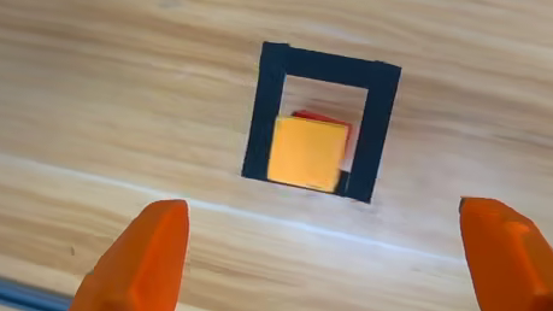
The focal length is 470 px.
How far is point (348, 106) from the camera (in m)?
0.346
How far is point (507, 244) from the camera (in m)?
0.116
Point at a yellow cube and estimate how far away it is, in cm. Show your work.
Location: (307, 148)
Opposite edges: (272, 146), (341, 159)
Apparent size = √((341 - 272)² + (159 - 146)²) = 70 px
True size ≈ 4.1 cm
Depth = focal length × true size / apparent size = 470 × 4.1 / 70 = 27.5 cm
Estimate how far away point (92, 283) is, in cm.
10.2
